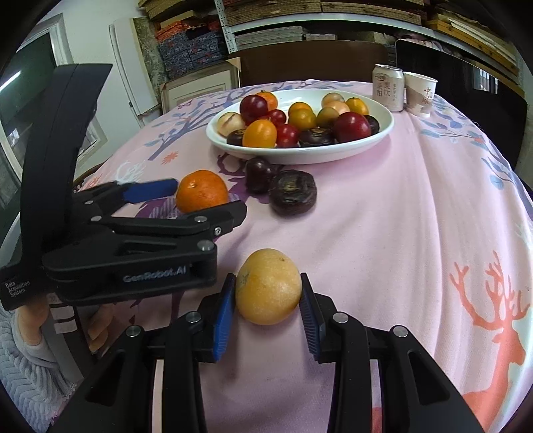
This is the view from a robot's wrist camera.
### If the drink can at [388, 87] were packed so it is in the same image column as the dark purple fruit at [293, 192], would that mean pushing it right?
no

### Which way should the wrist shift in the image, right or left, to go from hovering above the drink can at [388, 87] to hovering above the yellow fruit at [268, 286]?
left

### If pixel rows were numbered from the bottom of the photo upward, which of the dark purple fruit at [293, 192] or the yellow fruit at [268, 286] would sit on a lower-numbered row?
the yellow fruit

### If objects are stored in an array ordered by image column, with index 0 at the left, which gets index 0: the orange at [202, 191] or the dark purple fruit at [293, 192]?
the orange

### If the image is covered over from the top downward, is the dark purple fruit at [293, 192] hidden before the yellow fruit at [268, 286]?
yes

